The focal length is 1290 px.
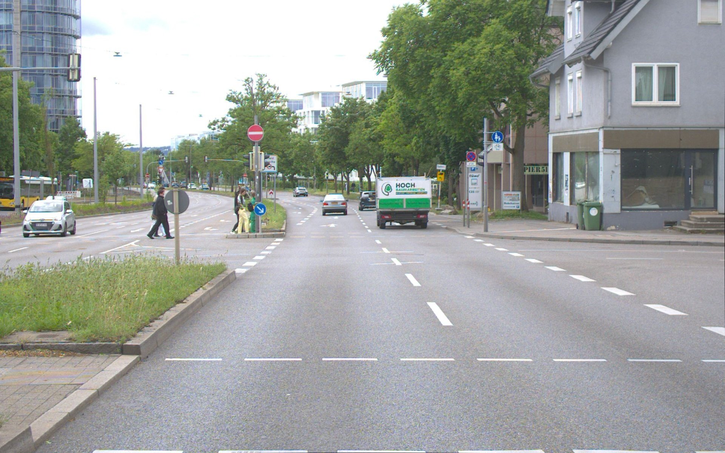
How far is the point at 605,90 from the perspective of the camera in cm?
4682

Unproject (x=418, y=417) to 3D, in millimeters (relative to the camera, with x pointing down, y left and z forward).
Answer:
(1324, -400, 8797)

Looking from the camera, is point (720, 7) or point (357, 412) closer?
point (357, 412)

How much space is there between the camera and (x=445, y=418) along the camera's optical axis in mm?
8785

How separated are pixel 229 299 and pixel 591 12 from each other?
3526 centimetres

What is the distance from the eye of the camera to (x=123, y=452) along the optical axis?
7.57 m

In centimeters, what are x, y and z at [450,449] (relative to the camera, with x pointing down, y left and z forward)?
(135, -54, 777)

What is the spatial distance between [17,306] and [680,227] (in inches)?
1391

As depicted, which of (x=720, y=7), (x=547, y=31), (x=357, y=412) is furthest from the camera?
(x=547, y=31)

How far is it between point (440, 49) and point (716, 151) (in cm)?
2399

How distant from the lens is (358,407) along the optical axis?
30.6 ft

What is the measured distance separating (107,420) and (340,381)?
245cm

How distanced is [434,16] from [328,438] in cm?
5710

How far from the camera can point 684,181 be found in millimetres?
52120

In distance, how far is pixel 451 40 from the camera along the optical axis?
204 feet

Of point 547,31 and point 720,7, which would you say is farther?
point 547,31

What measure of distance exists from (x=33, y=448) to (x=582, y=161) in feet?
150

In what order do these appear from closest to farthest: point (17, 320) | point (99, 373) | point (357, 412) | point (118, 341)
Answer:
1. point (357, 412)
2. point (99, 373)
3. point (118, 341)
4. point (17, 320)

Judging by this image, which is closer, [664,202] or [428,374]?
[428,374]

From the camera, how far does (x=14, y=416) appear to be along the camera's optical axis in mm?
8354

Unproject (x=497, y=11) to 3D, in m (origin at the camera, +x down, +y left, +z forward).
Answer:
(-10.08, -6.65, 62.43)

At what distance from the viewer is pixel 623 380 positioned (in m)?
10.7

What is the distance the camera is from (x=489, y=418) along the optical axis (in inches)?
349
